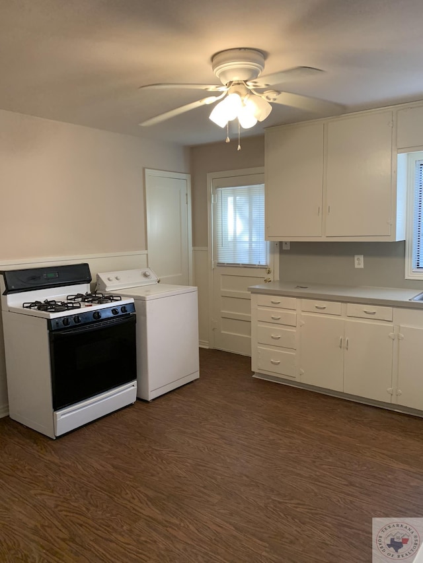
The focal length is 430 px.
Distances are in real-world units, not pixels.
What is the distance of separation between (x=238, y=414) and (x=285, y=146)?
2.42 meters

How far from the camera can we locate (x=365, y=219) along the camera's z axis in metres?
3.61

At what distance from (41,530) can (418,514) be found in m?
1.90

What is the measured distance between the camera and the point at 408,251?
3678 mm

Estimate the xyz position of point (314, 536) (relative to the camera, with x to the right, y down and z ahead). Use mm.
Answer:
(495, 1228, 2086)

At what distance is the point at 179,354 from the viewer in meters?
3.95

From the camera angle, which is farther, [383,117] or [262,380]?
[262,380]

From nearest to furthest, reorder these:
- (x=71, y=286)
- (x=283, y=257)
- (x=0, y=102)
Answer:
(x=0, y=102)
(x=71, y=286)
(x=283, y=257)

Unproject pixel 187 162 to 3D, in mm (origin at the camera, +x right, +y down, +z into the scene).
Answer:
(-284, -1409, 5105)

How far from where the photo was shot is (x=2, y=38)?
210 centimetres

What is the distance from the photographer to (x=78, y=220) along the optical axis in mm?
3955

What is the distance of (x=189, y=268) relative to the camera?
5.25 meters

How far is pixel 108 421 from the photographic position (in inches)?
132

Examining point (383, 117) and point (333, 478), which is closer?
point (333, 478)

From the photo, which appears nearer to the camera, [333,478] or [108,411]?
[333,478]

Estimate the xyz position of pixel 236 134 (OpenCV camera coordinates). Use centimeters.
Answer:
(25, -151, 446)

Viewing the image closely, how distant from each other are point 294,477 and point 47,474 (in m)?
1.48

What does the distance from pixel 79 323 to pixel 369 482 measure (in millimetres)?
2155

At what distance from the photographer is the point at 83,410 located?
3.20 meters

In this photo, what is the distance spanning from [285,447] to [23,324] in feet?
6.70

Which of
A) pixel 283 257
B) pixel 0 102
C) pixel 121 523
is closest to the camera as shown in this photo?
pixel 121 523

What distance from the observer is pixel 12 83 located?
9.07ft

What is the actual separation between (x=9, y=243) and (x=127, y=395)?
5.08 ft
